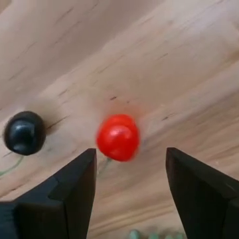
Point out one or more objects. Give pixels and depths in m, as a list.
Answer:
- red ball (118, 138): 0.116 m

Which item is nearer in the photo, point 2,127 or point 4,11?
point 4,11

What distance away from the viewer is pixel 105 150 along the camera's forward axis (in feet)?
0.390

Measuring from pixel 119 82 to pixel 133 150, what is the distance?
38 millimetres

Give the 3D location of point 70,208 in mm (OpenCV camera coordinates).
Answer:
(-14, 26, 62)

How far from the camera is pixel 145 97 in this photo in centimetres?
12.2

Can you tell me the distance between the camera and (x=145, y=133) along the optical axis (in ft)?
0.429

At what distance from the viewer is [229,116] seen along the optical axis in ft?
0.399

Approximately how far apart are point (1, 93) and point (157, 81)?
3.66 inches

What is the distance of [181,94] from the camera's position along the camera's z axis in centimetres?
11.9

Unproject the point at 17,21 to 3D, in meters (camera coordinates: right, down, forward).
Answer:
(-0.054, -0.051, 0.110)

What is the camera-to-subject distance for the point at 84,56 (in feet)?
0.377

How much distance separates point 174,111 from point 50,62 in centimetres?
7.5

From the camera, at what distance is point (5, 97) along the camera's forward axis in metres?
0.129

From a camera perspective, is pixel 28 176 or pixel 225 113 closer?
pixel 225 113

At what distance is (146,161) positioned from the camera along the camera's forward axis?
0.139 metres

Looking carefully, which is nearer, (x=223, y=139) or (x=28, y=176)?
(x=223, y=139)

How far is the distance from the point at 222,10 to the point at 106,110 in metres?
0.076
